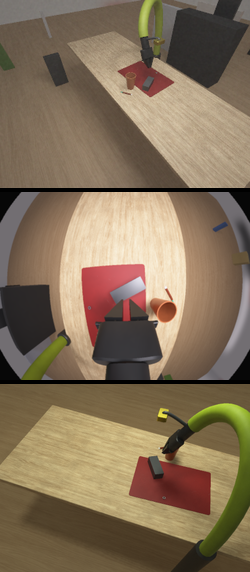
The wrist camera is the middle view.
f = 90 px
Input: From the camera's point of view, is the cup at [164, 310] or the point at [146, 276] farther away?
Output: the point at [146, 276]
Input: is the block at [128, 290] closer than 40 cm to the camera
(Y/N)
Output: Y
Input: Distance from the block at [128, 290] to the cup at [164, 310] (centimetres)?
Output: 16.0 cm
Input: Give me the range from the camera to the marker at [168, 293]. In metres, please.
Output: 0.335 m
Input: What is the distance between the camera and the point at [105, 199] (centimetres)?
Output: 31.8 cm
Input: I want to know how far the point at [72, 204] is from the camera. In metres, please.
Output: 0.908 m
